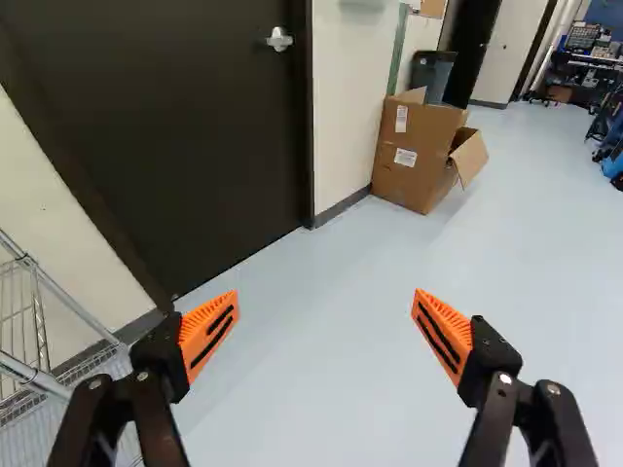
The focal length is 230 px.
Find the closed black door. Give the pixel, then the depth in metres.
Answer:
(176,127), 0.806 metres

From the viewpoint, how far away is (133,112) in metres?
0.71

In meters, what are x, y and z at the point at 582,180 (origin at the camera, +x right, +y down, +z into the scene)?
(2.535, -0.607, 2.148)

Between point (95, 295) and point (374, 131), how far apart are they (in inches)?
65.42

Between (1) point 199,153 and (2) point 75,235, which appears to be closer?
(2) point 75,235

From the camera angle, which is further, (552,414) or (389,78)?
(389,78)

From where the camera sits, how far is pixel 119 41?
2.011 ft

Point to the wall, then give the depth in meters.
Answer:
(346, 108), 1.261 meters

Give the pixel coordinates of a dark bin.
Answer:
[430, 73]

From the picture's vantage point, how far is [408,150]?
150.0 cm

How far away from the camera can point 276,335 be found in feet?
3.31

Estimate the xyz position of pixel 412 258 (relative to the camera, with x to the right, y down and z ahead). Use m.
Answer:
(0.547, 0.087, 1.364)

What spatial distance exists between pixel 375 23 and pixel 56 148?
1394 mm

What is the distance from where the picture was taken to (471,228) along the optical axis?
157.8 cm

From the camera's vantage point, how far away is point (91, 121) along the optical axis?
2.119 ft

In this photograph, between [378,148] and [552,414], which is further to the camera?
[378,148]

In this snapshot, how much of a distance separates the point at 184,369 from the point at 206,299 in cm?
115.9

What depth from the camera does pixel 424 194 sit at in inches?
62.14

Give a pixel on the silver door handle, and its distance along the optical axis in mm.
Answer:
(279, 40), 863 mm

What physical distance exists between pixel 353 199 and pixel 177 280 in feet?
4.12

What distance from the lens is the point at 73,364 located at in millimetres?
805

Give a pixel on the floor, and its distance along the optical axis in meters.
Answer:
[321,390], 0.850 meters

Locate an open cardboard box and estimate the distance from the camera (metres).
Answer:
(414, 157), 1.495 metres
